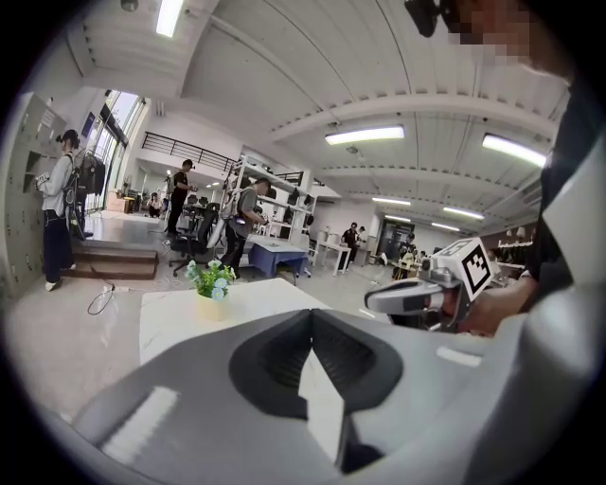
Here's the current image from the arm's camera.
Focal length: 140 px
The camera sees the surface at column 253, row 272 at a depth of 8.4 feet.
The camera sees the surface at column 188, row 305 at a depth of 1.3 feet.
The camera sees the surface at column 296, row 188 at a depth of 9.7 feet.
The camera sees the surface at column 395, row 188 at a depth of 12.7 feet.
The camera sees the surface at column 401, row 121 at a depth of 4.8 feet.
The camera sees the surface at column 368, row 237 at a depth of 16.8 feet.
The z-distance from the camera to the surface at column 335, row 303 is 7.3 feet.
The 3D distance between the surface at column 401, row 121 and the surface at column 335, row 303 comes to 9.8 feet.
